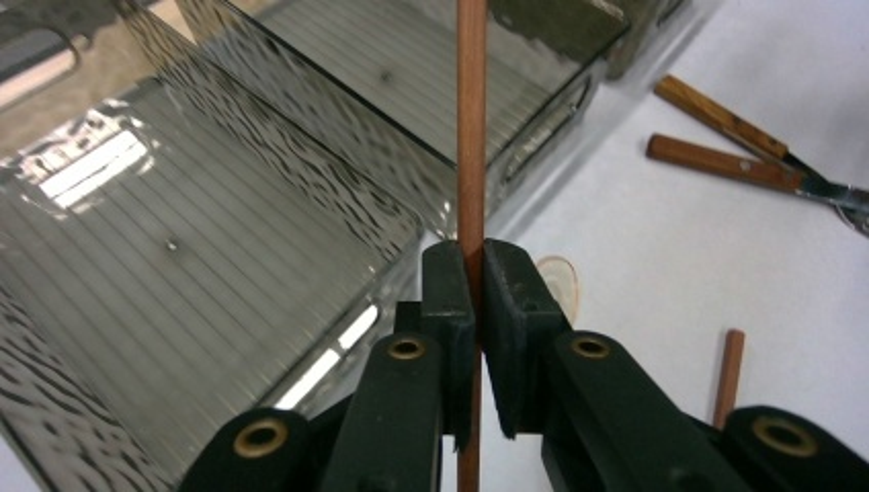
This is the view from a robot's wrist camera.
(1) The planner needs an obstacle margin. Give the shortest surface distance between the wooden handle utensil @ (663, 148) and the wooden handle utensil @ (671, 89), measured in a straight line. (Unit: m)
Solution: 0.01
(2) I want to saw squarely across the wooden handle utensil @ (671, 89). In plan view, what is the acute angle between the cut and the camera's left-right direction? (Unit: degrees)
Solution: 50
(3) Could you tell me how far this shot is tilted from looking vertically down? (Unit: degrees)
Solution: 27
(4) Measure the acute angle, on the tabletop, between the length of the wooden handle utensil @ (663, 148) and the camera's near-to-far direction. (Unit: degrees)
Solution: 78
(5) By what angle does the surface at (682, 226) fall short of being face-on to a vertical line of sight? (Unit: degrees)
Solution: 0
